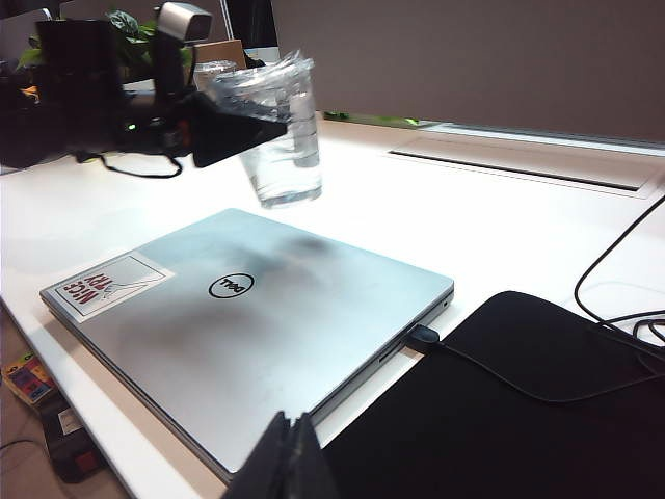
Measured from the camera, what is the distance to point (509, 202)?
1.829 ft

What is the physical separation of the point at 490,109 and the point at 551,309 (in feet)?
1.623

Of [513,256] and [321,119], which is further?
[321,119]

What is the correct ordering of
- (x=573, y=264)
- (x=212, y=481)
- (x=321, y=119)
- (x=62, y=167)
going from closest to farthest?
(x=212, y=481)
(x=573, y=264)
(x=62, y=167)
(x=321, y=119)

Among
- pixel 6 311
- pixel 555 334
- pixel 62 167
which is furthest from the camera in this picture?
pixel 62 167

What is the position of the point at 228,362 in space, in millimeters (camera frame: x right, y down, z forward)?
(-77, 80, 332)

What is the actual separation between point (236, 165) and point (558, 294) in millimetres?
585

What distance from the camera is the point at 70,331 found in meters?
0.419

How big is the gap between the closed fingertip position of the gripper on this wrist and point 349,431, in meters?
0.198

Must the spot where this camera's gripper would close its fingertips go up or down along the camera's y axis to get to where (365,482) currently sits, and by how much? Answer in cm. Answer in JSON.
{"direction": "down", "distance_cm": 8.6}

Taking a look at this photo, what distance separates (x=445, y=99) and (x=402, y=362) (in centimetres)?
60.9

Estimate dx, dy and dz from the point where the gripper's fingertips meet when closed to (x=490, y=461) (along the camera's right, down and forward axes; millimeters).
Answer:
(90, 76, 157)

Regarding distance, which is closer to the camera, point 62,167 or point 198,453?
point 198,453

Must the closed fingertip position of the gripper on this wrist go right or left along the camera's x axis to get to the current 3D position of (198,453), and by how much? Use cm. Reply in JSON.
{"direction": "left", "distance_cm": 7.3}

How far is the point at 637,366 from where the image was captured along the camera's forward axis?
0.988 ft

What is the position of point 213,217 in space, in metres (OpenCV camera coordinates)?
(-0.151, -0.036, 0.570)

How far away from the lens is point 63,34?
0.378 m

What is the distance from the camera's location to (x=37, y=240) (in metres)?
0.624

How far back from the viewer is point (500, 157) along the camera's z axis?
2.285ft

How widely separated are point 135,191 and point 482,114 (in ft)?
1.891

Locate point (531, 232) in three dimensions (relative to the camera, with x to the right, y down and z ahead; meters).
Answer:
(0.198, -0.016, 0.487)

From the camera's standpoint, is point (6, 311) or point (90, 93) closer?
point (90, 93)

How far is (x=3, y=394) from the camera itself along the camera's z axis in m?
1.520

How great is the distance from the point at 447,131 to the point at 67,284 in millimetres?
650

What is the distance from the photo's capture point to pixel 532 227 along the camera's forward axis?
49.8 cm

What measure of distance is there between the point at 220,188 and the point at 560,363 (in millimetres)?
549

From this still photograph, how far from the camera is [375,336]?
0.335 m
